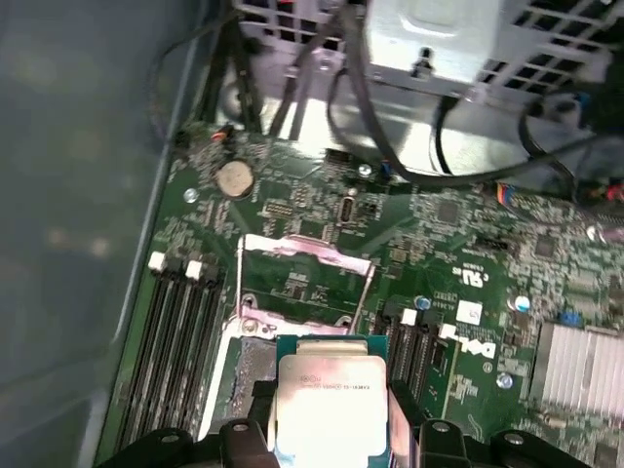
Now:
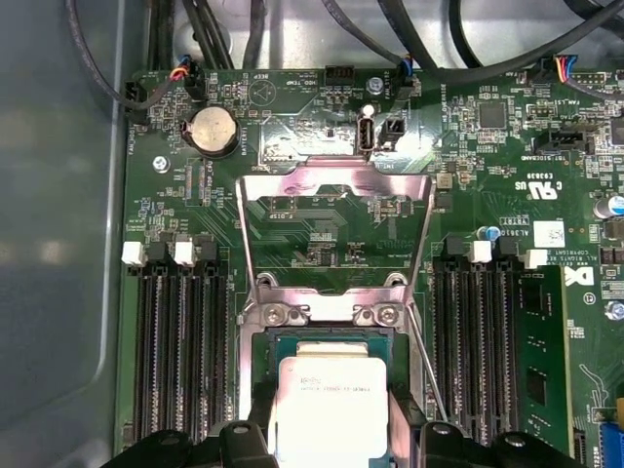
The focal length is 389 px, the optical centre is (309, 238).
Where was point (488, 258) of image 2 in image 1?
[413, 323]
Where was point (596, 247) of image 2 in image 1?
[502, 330]
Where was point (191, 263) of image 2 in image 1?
[197, 278]
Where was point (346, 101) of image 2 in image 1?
[340, 177]
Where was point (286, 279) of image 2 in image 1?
[264, 302]
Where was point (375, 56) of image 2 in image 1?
[373, 145]
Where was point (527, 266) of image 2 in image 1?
[440, 335]
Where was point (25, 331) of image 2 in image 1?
[78, 306]
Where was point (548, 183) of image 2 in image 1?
[478, 274]
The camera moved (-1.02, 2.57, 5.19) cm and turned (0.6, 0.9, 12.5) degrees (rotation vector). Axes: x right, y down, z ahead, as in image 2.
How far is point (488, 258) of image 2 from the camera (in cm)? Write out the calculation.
In image 1: (413, 323)
Lens distortion: small
Without the rotation = (413, 323) rotated by (-0.6, -0.9, -12.5) degrees = (423, 303)
Parallax in x = 423 - 488 = -65 px
Pixels from centre = 423 - 309 = 114 px
Depth = (focal length · move right - pixels from centre · move ahead) / parallax = (389 · (-1.02) - 114 · 5.19) / (-65) = (-396.78 - 591.66) / (-65) = -988.44 / (-65) = 15.2 cm
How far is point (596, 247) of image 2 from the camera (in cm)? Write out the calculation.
In image 1: (502, 330)
Lens distortion: small
Without the rotation = (502, 330) rotated by (-0.6, -0.9, -12.5) degrees = (510, 290)
Parallax in x = 510 - 596 = -86 px
Pixels from centre = 510 - 309 = 201 px
Depth = (focal length · move right - pixels from centre · move ahead) / parallax = (389 · (-1.02) - 201 · 5.19) / (-86) = (-396.78 - 1043.19) / (-86) = -1439.97 / (-86) = 16.7 cm
